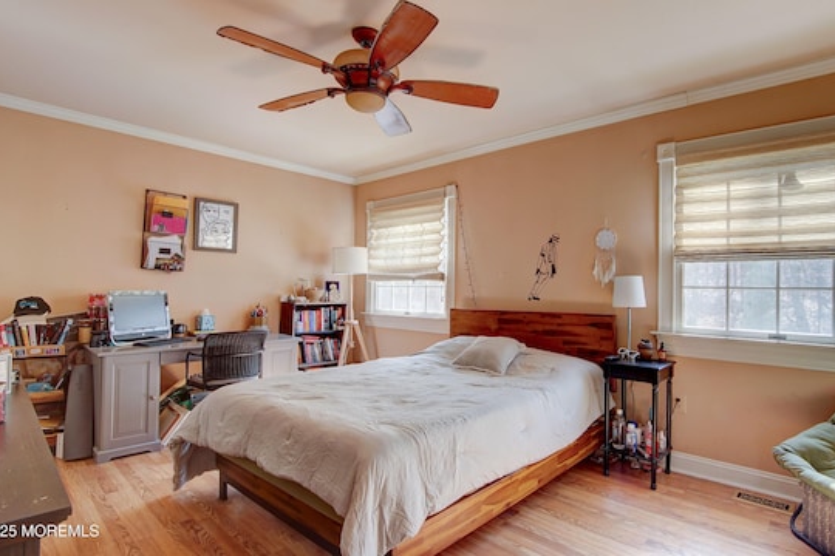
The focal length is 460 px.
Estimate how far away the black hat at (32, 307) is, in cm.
338.0
